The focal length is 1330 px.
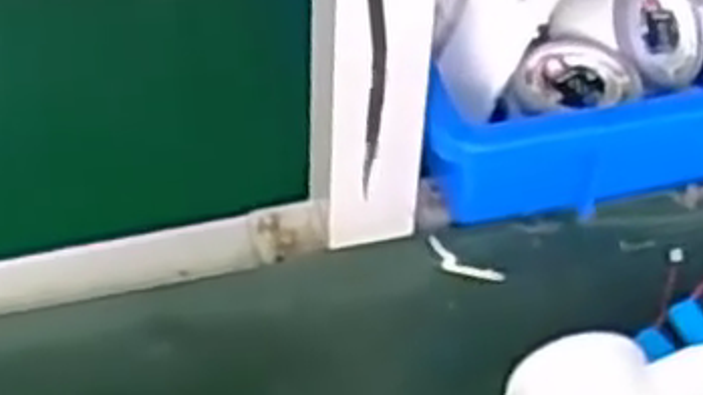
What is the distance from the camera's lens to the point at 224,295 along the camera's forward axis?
1.997 ft

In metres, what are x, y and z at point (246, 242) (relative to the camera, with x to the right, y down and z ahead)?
(-0.050, 0.021, 0.629)

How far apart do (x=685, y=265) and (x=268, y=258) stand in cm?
19.2

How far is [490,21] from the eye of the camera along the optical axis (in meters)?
0.628

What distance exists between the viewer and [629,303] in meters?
0.615

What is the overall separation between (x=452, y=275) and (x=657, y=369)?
0.117 metres

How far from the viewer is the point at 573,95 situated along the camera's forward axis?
2.081 ft

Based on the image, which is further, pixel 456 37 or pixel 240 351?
pixel 456 37

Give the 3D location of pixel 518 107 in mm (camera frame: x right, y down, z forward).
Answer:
(78, -42, 632)

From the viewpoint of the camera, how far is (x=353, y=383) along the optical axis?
574 mm

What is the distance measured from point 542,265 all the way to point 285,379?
0.132 m

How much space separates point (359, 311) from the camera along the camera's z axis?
1.968 feet

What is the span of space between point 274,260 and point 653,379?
18.4 centimetres

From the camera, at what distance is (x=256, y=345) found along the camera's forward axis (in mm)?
587

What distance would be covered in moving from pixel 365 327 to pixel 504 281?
67mm

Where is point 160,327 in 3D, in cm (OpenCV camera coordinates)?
(-8.6, 5.9, 59.7)

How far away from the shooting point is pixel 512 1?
62.1cm

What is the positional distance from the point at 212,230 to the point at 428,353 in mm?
122

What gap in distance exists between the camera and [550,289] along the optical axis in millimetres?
609
